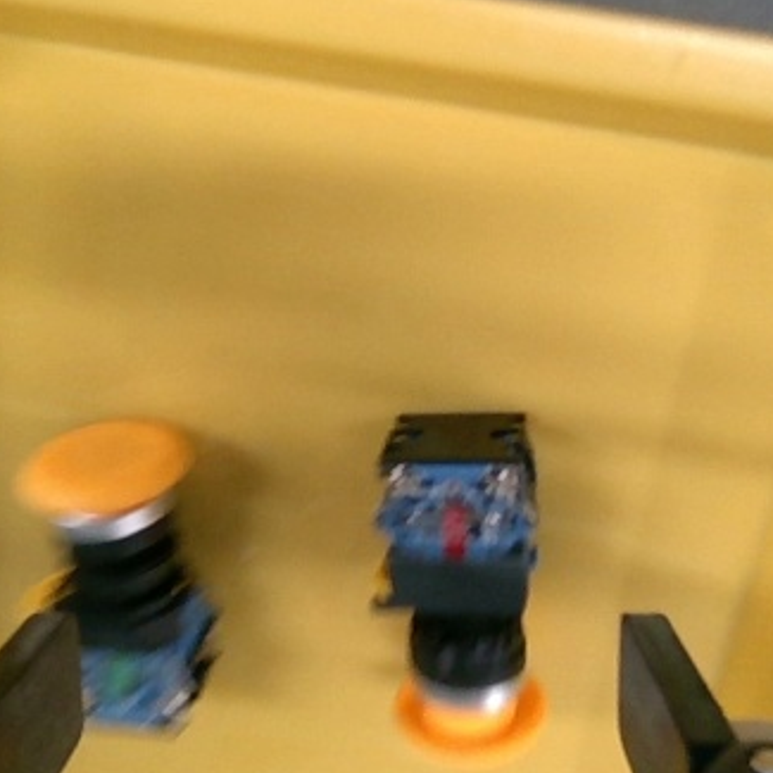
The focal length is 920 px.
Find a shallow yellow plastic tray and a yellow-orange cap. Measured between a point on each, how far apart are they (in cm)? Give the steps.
Shallow yellow plastic tray: pixel (260, 205), depth ≈ 22.2 cm
Yellow-orange cap: pixel (108, 467), depth ≈ 22.5 cm
Difference across the image ≈ 7.4 cm
Depth difference = 22.5 - 22.2 = 0.3 cm
Distance = sqrt(difference across the image^2 + depth difference^2) = sqrt(7.4^2 + 0.3^2) = 7.4 cm
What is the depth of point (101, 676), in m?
0.23
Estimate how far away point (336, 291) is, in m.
0.23
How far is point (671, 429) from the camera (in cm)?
22.5
